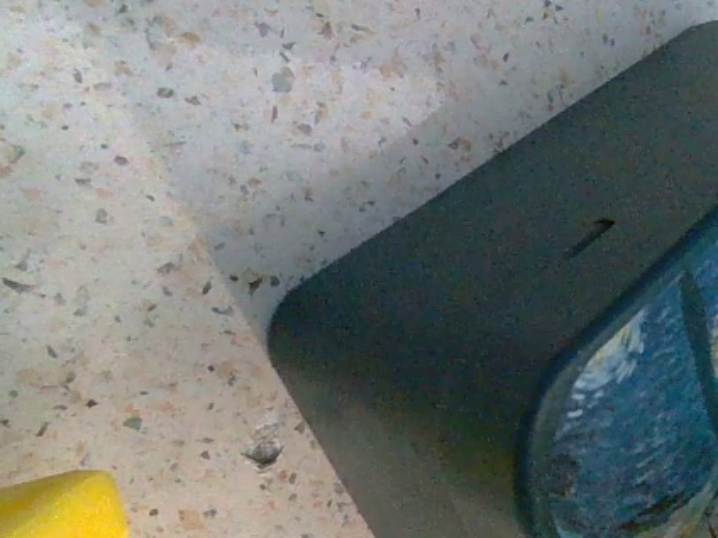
> Depth estimate for the spot at pixel [458, 158], please. Tell me briefly.
15 cm from the camera.
> distance from camera to the spot at pixel [109, 308]? Tell me briefly.
I'd say 12 cm.
> How far off is the spot at pixel [275, 92] from whoever took this picture? Tell me briefly.
The spot at pixel [275, 92] sits about 13 cm away.
> The spot at pixel [34, 351] to the spot at pixel [381, 227], how far? Tell me briefly.
About 7 cm.
> Along the viewing direction, how far away is the spot at pixel [290, 263]? Tell me briefly.
I'd say 13 cm.
> what's the gap in depth from the spot at pixel [34, 351] to the spot at pixel [381, 227]
Tell me briefly.
The gap is 3 cm.
